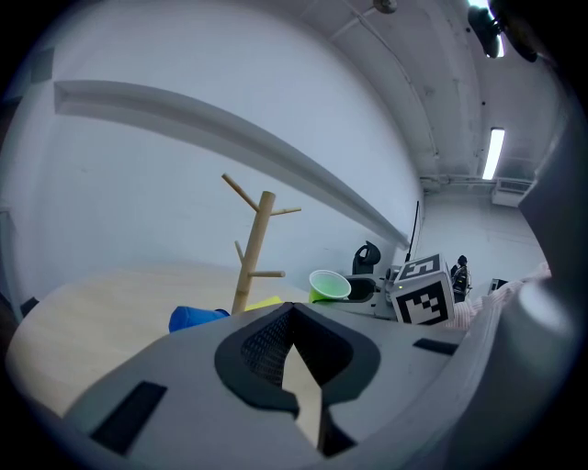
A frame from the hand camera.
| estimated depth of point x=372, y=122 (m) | 1.10 |
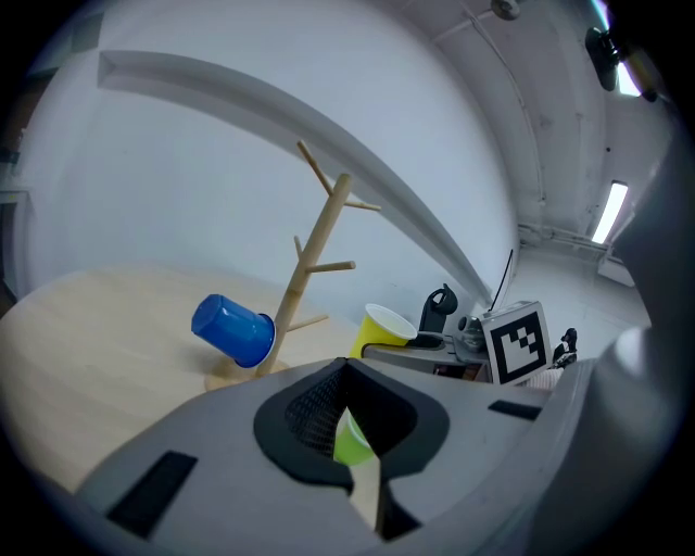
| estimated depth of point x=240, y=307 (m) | 0.16 |
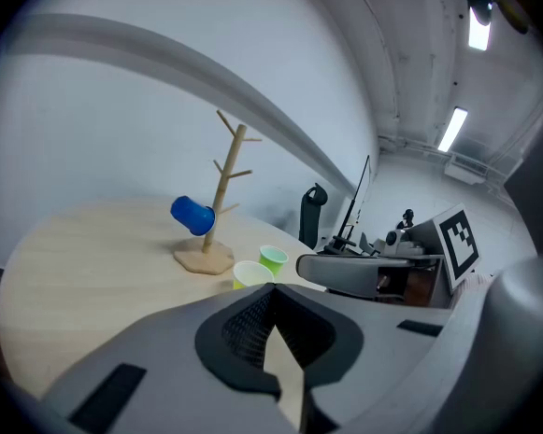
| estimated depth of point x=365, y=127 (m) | 1.89 |
